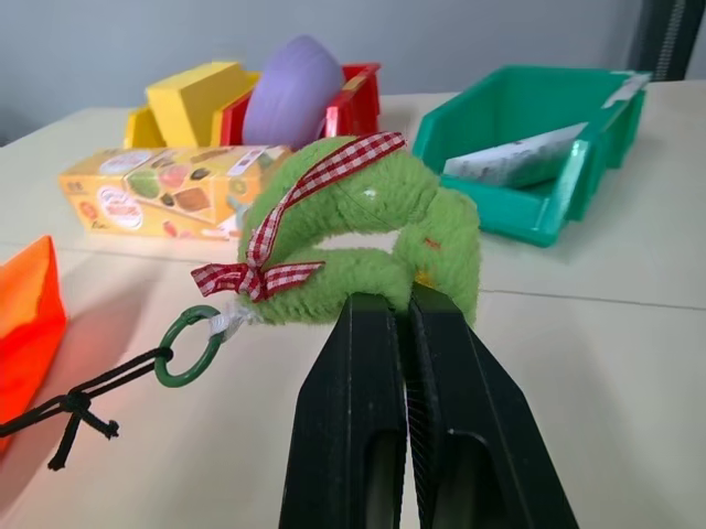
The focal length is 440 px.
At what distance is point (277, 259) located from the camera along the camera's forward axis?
10.7 cm

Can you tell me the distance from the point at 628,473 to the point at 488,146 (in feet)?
0.991

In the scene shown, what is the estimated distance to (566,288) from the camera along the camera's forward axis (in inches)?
10.82

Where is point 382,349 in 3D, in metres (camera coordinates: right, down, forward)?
(0.006, 0.014, 0.071)

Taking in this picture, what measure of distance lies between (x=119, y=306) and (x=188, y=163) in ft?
0.431

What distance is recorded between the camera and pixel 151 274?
13.88 inches

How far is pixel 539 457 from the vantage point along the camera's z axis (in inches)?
2.24

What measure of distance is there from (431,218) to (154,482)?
199mm

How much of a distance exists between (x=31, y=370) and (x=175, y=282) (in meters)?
0.111

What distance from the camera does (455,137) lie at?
1.178ft

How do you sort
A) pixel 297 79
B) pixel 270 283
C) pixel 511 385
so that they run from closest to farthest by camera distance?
pixel 511 385 → pixel 270 283 → pixel 297 79

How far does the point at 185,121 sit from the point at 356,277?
397mm

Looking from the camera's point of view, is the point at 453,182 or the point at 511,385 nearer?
the point at 511,385

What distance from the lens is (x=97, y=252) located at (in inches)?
15.34

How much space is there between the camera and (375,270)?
0.095 metres

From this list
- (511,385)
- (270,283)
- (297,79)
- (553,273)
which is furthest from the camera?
(297,79)

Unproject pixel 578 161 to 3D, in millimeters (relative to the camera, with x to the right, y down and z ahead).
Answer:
(144, -64, 267)

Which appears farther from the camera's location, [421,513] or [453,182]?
[453,182]

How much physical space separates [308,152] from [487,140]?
1.117 feet

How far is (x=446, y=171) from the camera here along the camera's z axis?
32.5 centimetres

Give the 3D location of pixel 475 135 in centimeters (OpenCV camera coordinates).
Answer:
(11.4, -11.5, 38.5)

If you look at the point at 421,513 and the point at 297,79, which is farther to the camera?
the point at 297,79

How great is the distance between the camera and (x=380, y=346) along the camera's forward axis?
7.2cm
